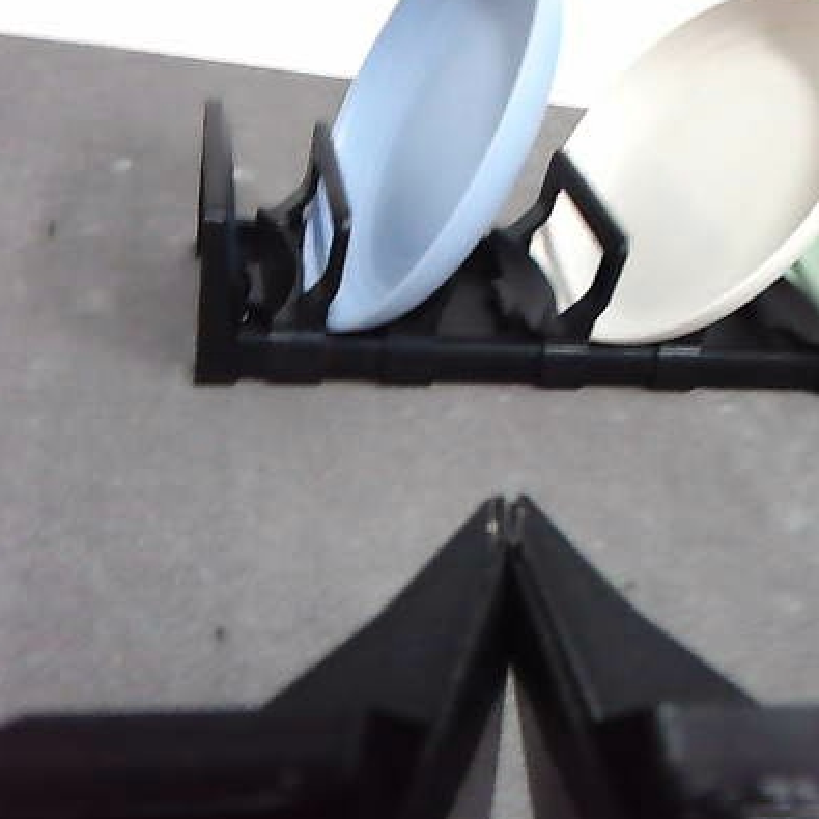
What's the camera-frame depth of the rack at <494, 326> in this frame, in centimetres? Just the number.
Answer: 47.1
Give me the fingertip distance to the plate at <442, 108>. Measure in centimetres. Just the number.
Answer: 34.2
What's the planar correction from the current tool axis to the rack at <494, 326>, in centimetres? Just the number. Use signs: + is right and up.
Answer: (-0.6, -8.8)
